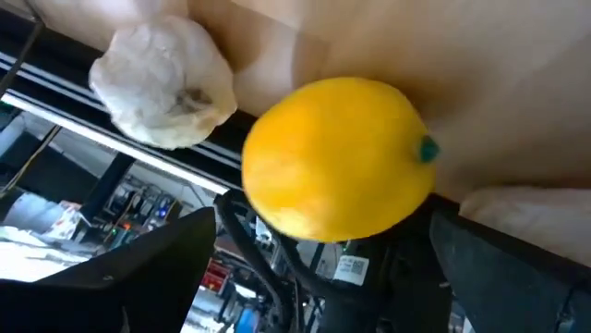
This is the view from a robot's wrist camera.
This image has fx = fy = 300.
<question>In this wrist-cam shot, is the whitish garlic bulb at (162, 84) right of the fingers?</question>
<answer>No.</answer>
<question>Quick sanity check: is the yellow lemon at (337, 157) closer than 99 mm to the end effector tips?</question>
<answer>Yes.</answer>
